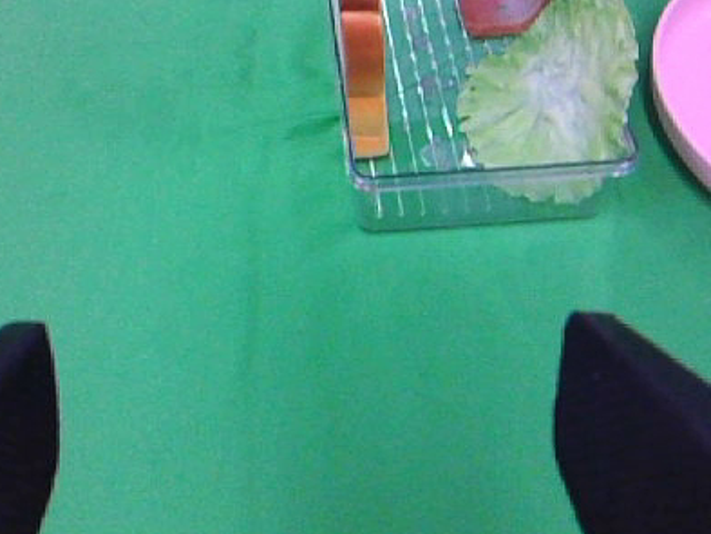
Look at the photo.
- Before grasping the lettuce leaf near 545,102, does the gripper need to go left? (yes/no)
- No
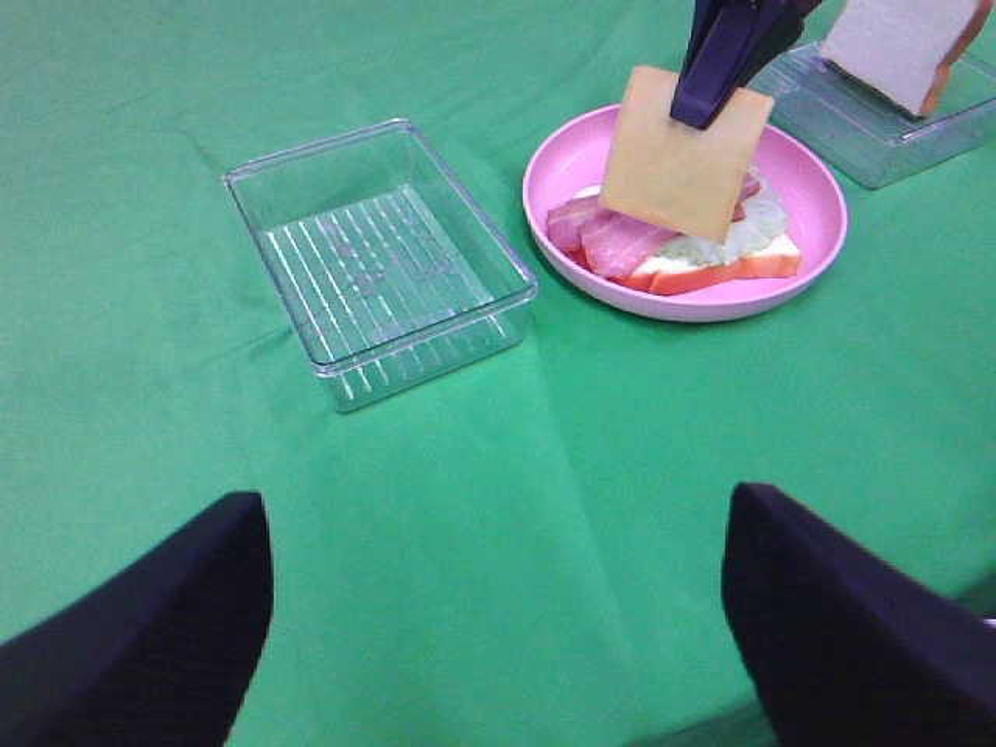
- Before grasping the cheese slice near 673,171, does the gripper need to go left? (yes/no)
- No
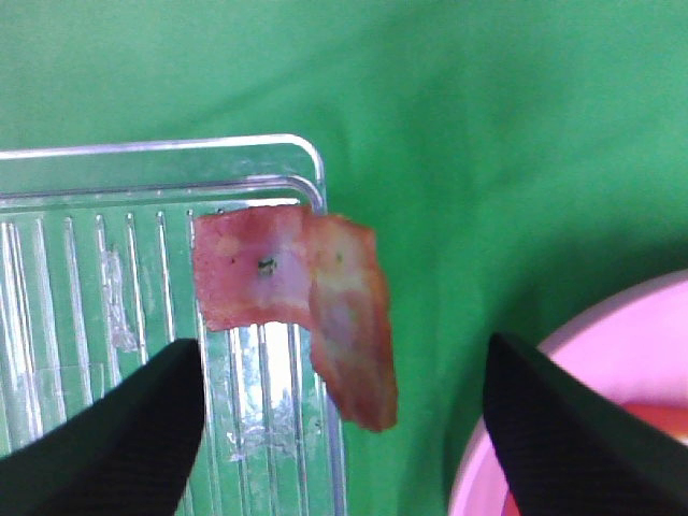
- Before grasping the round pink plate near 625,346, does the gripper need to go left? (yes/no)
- No
